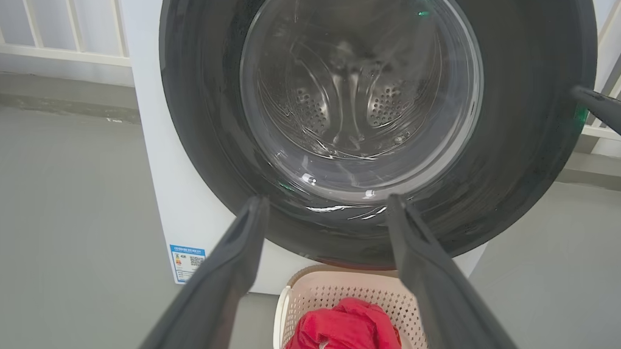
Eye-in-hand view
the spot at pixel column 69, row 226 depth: 80.9 centimetres
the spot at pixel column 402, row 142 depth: 47.2 centimetres
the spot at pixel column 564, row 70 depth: 31.5 centimetres
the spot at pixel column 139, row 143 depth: 120.5 centimetres
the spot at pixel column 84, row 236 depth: 78.2 centimetres
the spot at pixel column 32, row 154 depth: 108.1 centimetres
